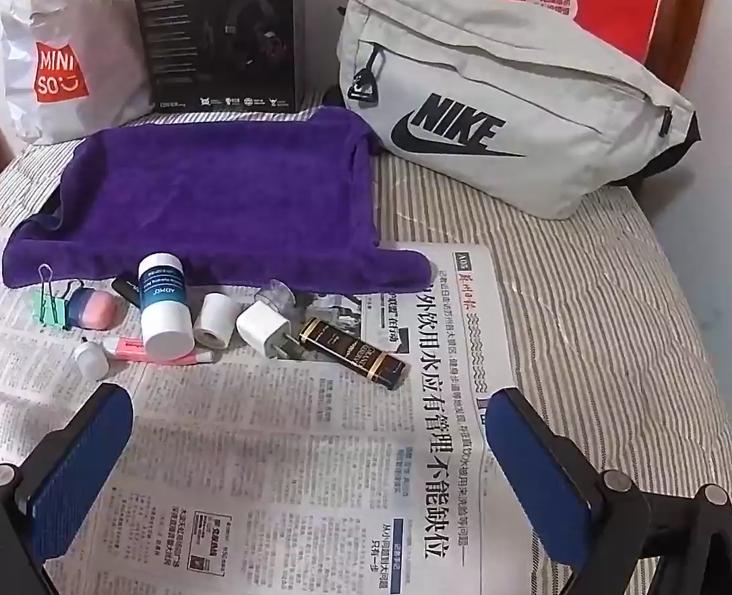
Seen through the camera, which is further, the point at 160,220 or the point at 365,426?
the point at 160,220

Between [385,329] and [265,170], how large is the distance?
22.9cm

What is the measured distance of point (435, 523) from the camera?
0.755ft

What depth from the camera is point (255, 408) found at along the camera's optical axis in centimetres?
26.7

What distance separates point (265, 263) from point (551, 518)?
0.898 feet

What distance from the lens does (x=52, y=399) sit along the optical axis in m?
0.238

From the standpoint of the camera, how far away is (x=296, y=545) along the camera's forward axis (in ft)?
0.699

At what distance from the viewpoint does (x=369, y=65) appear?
395 mm

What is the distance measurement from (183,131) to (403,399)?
382mm

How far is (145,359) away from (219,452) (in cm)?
9.4

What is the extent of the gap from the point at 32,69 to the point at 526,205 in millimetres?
648

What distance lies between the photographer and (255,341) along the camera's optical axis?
0.925 feet

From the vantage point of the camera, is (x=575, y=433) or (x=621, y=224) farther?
(x=621, y=224)

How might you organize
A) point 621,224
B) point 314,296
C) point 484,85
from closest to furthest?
point 314,296 < point 484,85 < point 621,224

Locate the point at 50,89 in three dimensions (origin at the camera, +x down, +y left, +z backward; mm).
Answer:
(-267, 399, -369)

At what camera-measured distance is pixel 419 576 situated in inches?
8.22

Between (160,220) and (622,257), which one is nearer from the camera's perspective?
(160,220)

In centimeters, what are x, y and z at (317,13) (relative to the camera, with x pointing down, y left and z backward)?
(-39.5, 5.5, -47.8)

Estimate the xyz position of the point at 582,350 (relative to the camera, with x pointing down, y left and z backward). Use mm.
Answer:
(48, -188, -323)

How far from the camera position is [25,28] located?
296 mm

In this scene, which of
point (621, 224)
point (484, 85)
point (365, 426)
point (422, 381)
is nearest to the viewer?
point (365, 426)

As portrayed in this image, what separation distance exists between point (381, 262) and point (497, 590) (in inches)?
9.78

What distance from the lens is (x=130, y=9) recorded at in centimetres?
39.6
